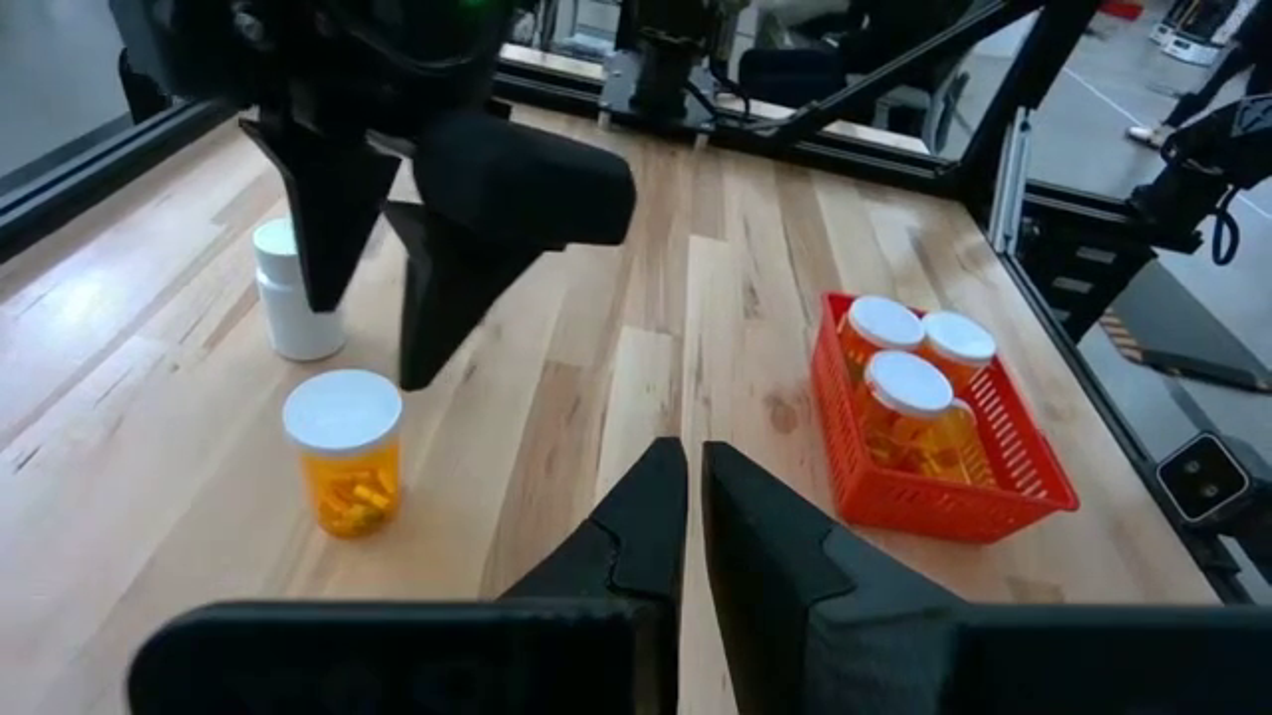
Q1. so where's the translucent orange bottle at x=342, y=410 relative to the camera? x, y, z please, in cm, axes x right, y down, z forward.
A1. (-12.0, 1.9, 25.9)

